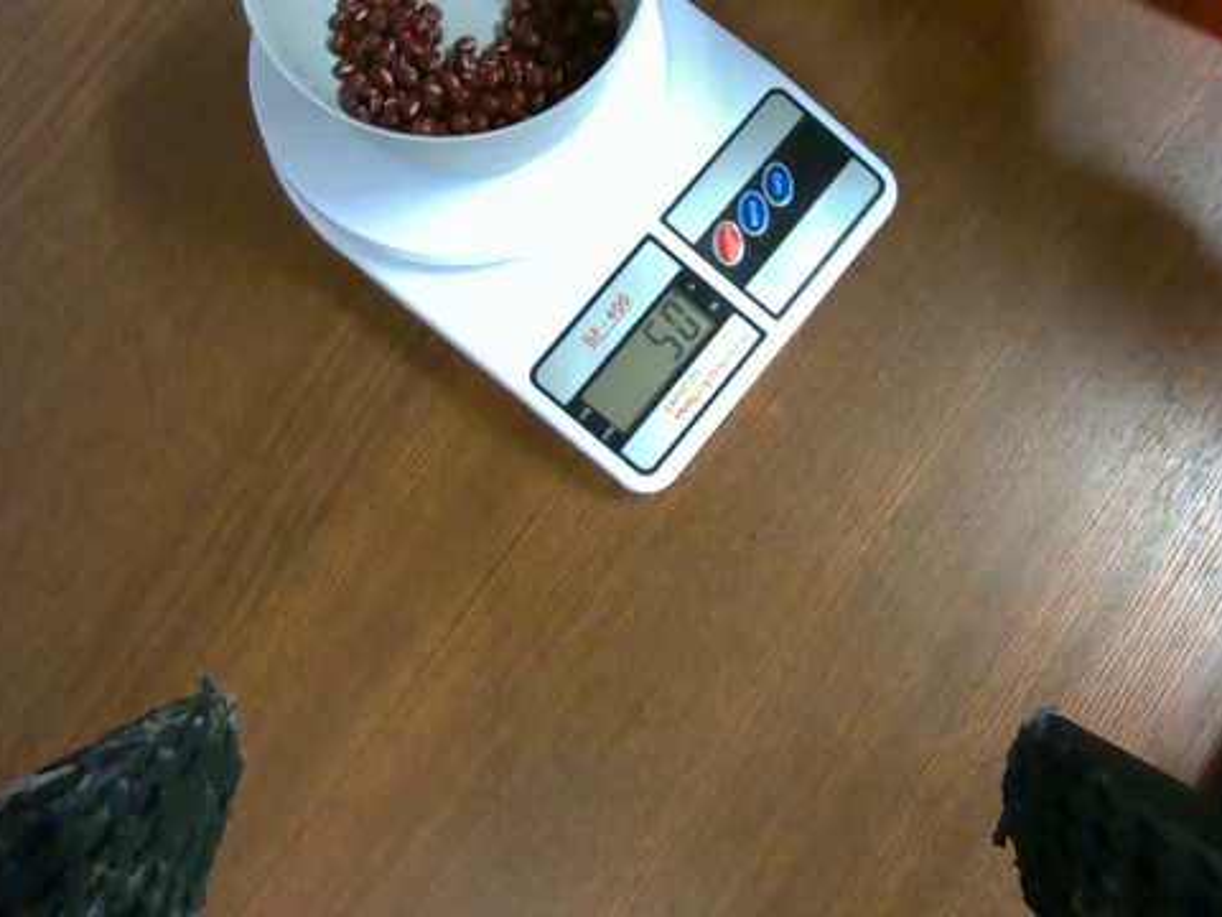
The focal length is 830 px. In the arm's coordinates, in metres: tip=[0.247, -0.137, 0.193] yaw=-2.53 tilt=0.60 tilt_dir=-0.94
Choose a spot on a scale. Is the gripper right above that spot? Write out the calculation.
Scale: pixel (625, 268)
Where the gripper would land: (637, 637)
Gap right in the image: about -0.005 m
Gap up in the image: about 0.128 m
Image right, in the arm's axes = (cos(yaw), sin(yaw)) = (cos(-2.53), sin(-2.53)) = (-0.819, -0.574)
Image up, in the arm's axes = (-sin(yaw), cos(yaw)) = (0.574, -0.819)
Move = gap right * image right + gap up * image up = -0.005 * (-0.819, -0.574) + 0.128 * (0.574, -0.819) = (0.078, -0.102) m
Goal = tip + move = (0.247, -0.137) + (0.078, -0.102) = (0.325, -0.239) m
Distance to move = sqrt(0.078^2 + (-0.102)^2) = 0.128 m
Lined up (within 0.02 m)? 0.128 >= 0.02, so no
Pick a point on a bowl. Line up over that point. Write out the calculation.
Bowl: pixel (462, 156)
Where the gripper would land: (637, 637)
Gap right in the image: about -0.053 m
Gap up in the image: about 0.144 m
Image right, in the arm's axes = (cos(yaw), sin(yaw)) = (cos(-2.53), sin(-2.53)) = (-0.819, -0.574)
Image up, in the arm's axes = (-sin(yaw), cos(yaw)) = (0.574, -0.819)
Move = gap right * image right + gap up * image up = -0.053 * (-0.819, -0.574) + 0.144 * (0.574, -0.819) = (0.126, -0.088) m
Goal = tip + move = (0.247, -0.137) + (0.126, -0.088) = (0.373, -0.225) m
Distance to move = sqrt(0.126^2 + (-0.088)^2) = 0.154 m
Lined up already (within 0.02 m)? 0.154 >= 0.02, so no
